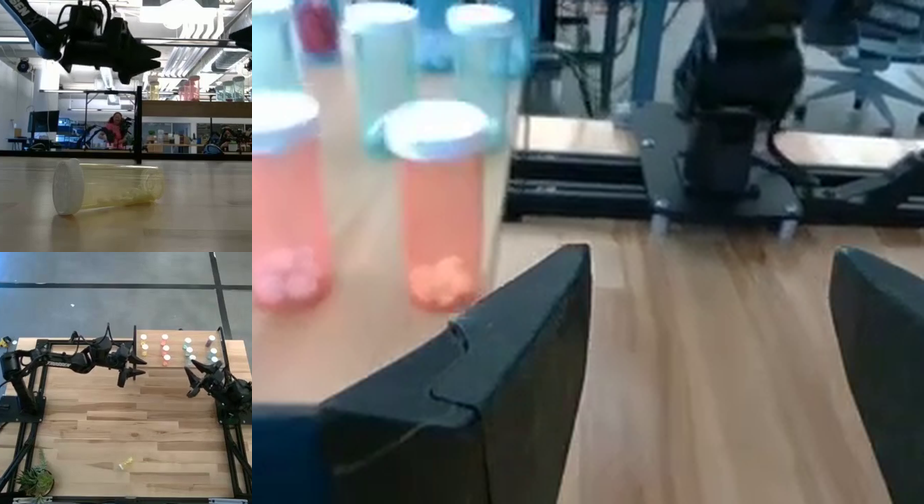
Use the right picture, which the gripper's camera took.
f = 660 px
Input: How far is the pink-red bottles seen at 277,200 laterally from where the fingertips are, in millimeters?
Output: left by 117
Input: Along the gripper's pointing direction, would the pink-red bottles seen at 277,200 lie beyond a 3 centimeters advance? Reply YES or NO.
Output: YES
